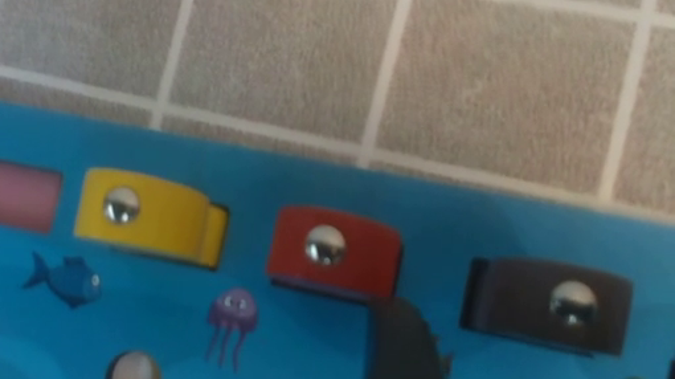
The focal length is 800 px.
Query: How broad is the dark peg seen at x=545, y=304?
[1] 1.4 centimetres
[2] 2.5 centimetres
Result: 1
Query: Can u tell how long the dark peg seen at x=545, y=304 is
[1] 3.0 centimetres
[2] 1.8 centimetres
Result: 1
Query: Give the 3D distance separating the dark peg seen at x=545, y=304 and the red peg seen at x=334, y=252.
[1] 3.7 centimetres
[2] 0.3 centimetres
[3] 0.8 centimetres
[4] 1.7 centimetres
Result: 1
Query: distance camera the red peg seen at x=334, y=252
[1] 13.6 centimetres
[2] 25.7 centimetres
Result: 1
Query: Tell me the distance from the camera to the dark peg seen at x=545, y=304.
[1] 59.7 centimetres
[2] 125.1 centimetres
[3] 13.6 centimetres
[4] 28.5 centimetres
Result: 3
